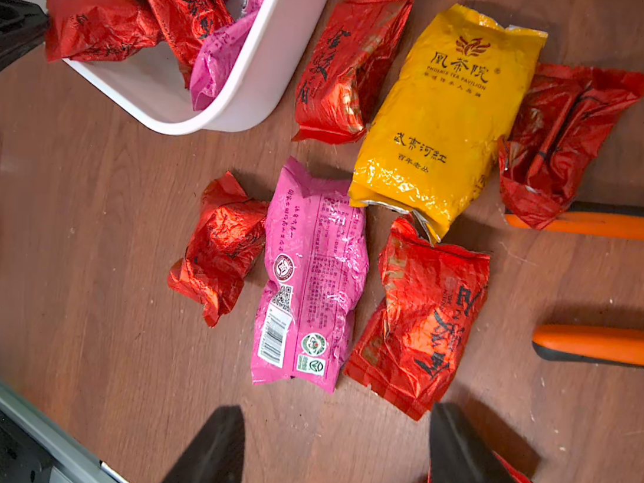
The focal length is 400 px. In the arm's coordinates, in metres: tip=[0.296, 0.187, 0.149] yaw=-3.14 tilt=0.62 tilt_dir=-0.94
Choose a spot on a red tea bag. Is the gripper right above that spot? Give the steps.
Red tea bag: at (407, 354)
Spot straight below the gripper: (429, 320)
Gap right in the image ≈ -0.011 m
Gap up in the image ≈ -0.018 m
Image right, in the arm's axes = (cos(yaw), sin(yaw)) = (cos(-3.14), sin(-3.14)) = (-1.000, -0.002)
Image up, in the arm's axes = (-sin(yaw), cos(yaw)) = (0.002, -1.000)
Move = gap right × image right + gap up × image up = -0.011 × (-1.000, -0.002) + (-0.018) × (0.002, -1.000) = (0.011, 0.018) m
Target = tip + move = (0.296, 0.187) + (0.011, 0.018) = (0.307, 0.205) m
Distance to move = √(0.011² + 0.018²) = 0.021 m
Lined up (within 0.02 m)? 0.021 ≥ 0.02, so no
